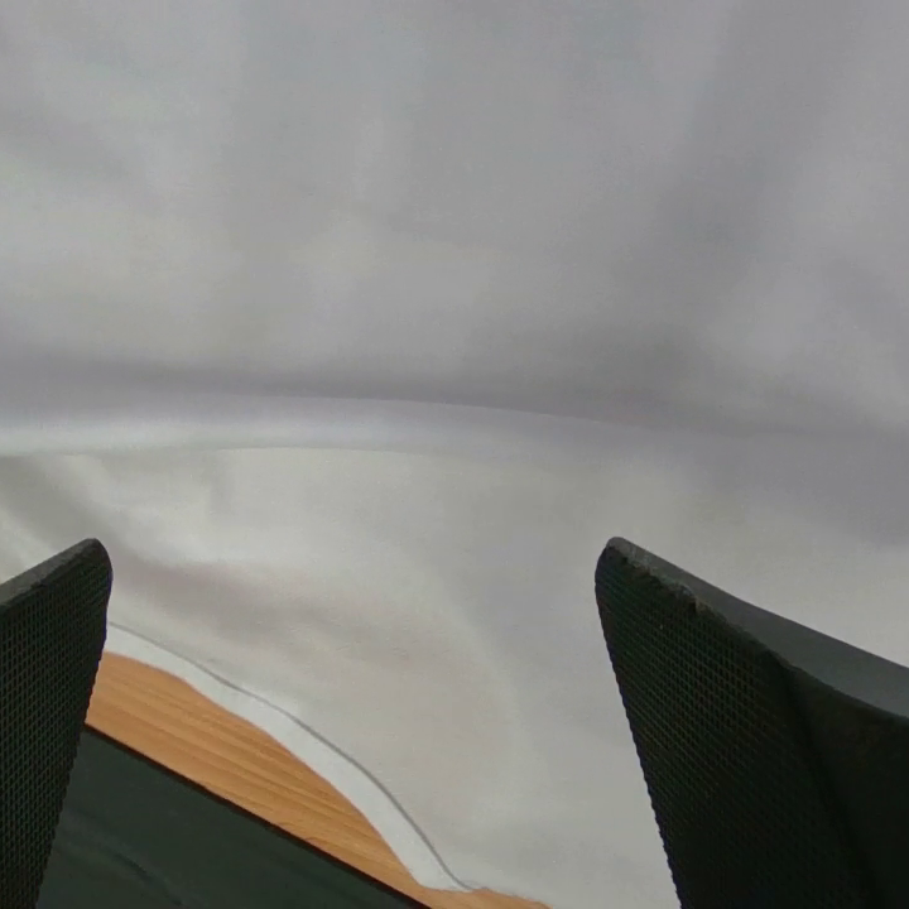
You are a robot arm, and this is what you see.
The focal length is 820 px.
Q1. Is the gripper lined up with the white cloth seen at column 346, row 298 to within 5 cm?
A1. Yes

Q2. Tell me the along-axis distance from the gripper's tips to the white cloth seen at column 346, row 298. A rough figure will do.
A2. 11 cm

